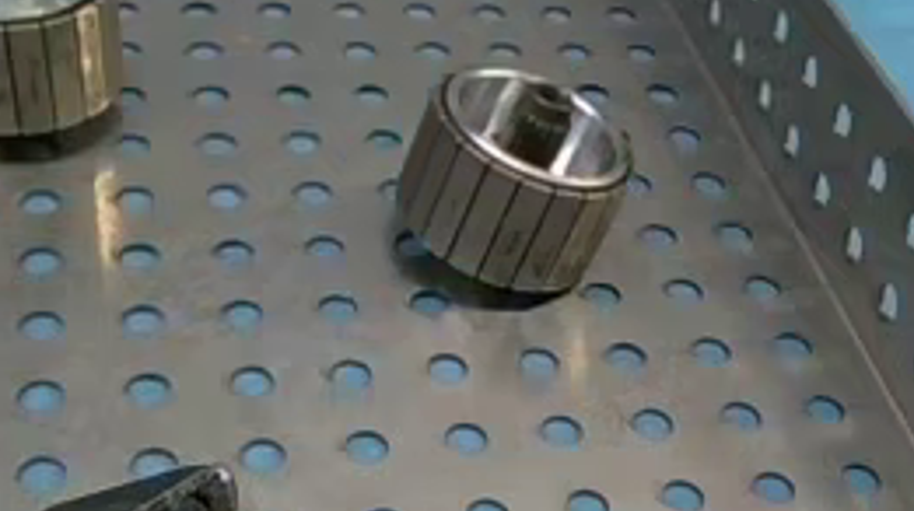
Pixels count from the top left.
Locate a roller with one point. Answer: (513,180)
